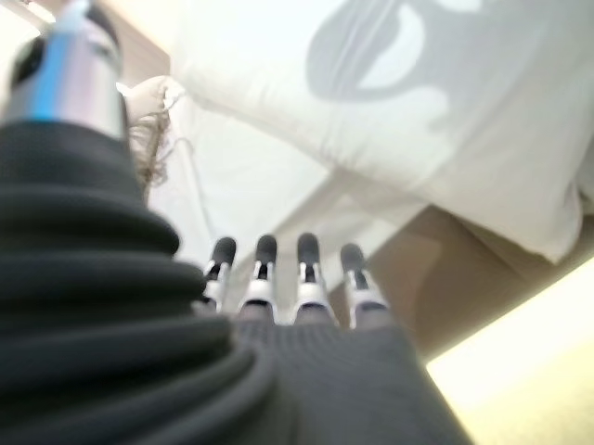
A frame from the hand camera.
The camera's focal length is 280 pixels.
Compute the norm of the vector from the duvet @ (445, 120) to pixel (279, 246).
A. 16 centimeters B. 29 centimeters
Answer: B
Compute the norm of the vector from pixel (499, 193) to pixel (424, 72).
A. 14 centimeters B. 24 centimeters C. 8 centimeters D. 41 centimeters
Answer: A
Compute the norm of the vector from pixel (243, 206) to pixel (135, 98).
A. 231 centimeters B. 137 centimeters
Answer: B
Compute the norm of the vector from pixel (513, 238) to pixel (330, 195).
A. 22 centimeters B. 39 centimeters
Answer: A
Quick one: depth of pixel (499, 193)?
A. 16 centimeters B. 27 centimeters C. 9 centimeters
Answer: B
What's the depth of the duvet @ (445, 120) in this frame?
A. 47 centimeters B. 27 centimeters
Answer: B
